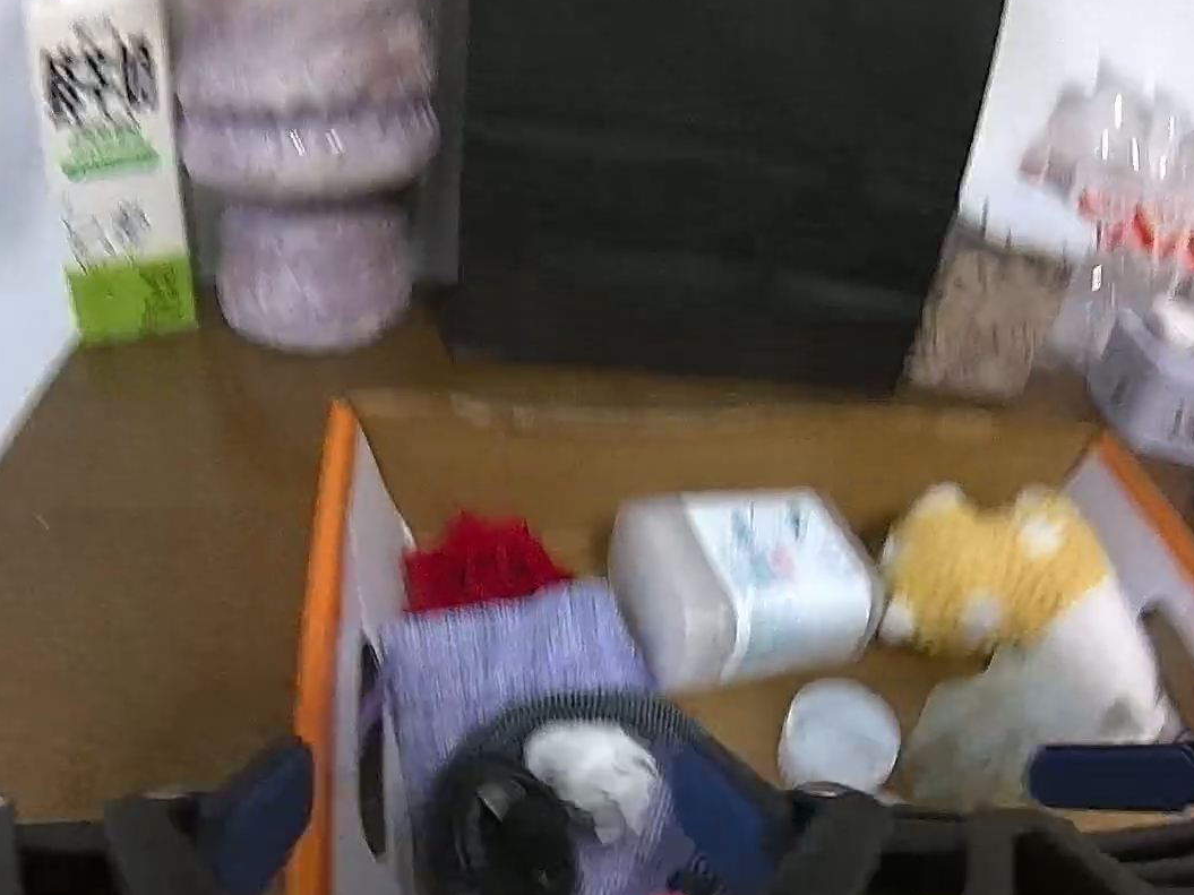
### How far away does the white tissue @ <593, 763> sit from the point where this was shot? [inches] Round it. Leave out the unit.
10

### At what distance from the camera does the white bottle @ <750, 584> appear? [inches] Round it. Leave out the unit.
11

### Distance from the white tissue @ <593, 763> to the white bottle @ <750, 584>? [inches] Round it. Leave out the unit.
3

